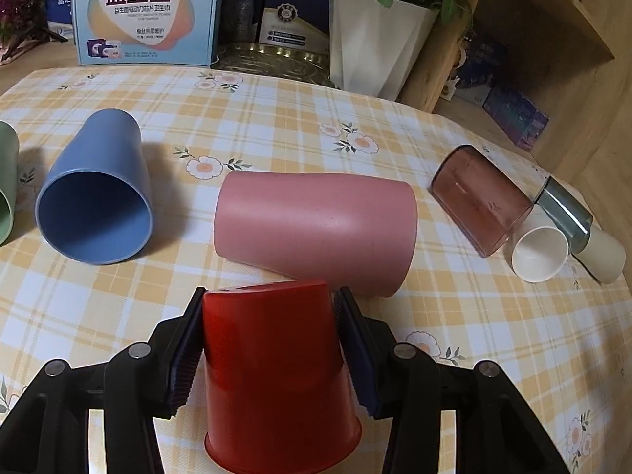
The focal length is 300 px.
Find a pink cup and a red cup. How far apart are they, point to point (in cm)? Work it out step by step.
Pink cup: pixel (339, 229), depth ≈ 14.6 cm
Red cup: pixel (282, 419), depth ≈ 7.7 cm
Difference in the image plane ≈ 6.4 cm
Depth difference = 14.6 - 7.7 = 6.9 cm
Distance = √(difference in the image plane² + depth difference²) = √(6.4² + 6.9²) = 9.4 cm
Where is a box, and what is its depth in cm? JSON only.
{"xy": [146, 0], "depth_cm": 36.6}
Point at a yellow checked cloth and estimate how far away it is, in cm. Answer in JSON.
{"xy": [469, 300], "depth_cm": 19.6}
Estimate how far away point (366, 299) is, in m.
0.186
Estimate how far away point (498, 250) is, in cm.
24.0
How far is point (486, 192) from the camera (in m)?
0.210
